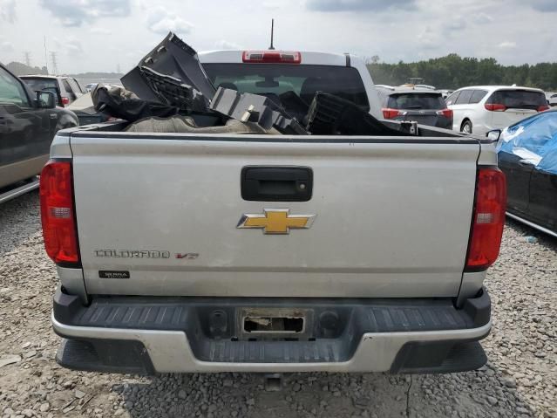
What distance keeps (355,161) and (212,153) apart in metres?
0.63

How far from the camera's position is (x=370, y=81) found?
4.00 meters

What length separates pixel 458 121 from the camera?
14216 mm

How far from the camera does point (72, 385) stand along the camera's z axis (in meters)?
2.75

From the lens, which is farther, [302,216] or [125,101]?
[125,101]

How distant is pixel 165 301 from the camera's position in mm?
2156

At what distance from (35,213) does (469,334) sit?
600 cm

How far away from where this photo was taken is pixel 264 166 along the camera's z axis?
6.50 ft

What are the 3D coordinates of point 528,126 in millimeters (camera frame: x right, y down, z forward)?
(3342, -1106, 5982)

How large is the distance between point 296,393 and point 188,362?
0.97 m

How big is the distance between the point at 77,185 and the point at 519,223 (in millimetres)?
5953

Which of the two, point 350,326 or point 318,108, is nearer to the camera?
point 350,326

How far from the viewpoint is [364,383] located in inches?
112

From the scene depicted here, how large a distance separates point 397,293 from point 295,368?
2.00ft

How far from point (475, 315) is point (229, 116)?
5.88ft

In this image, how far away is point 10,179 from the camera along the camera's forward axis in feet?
18.7

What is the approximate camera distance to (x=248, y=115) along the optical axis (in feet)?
8.50

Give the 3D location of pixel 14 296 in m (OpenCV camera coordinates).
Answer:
(-2.27, 0.75, 3.84)

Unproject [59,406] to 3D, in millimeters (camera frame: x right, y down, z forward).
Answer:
(-1262, 1136, 2584)

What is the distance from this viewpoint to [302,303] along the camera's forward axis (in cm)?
216

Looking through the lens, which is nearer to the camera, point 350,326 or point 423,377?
point 350,326

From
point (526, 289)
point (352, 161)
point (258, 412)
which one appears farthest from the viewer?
point (526, 289)

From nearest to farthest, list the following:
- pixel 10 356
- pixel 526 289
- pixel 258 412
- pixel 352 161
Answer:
pixel 352 161 < pixel 258 412 < pixel 10 356 < pixel 526 289
